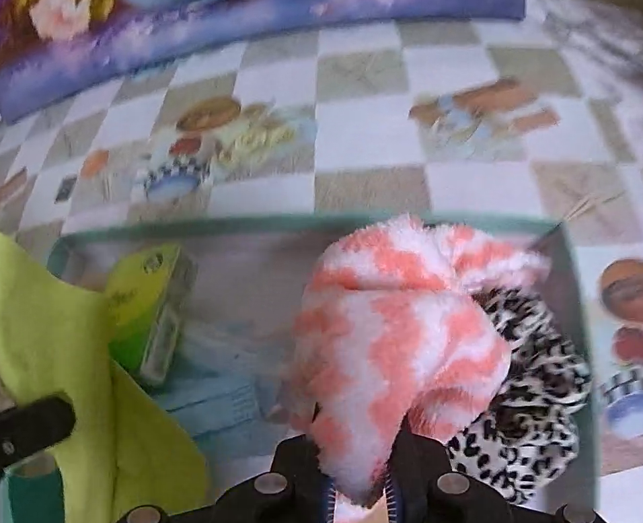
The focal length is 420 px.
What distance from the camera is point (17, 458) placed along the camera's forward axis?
0.107 metres

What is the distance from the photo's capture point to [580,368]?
0.137 meters

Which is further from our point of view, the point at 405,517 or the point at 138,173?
the point at 138,173

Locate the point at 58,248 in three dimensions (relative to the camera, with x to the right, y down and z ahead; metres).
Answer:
(-0.168, -0.011, 0.225)

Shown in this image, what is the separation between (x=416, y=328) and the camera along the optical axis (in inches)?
4.14

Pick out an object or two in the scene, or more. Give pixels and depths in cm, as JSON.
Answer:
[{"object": "fluffy pink-and-white zigzag cloth", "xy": [399, 332], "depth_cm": 10.5}, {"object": "teal box", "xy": [573, 296], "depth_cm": 16.0}, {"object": "leopard-print cloth", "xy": [533, 400], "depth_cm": 13.3}, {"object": "green carton", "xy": [150, 305], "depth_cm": 16.7}]

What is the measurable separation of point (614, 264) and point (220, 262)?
22.1 cm

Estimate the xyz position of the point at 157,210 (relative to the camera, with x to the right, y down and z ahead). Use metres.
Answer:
(-0.109, -0.035, 0.259)

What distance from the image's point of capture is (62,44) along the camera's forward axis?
32.9cm

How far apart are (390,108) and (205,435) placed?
0.741 ft

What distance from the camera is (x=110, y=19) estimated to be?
317 millimetres

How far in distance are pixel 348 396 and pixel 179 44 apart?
1.221 feet

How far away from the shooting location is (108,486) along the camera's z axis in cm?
13.7

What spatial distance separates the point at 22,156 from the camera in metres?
0.344

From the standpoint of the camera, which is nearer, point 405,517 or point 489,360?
point 405,517

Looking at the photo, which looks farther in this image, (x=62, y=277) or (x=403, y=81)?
(x=403, y=81)

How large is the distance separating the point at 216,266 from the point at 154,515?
16.9 cm

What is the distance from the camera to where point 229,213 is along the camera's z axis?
245 millimetres
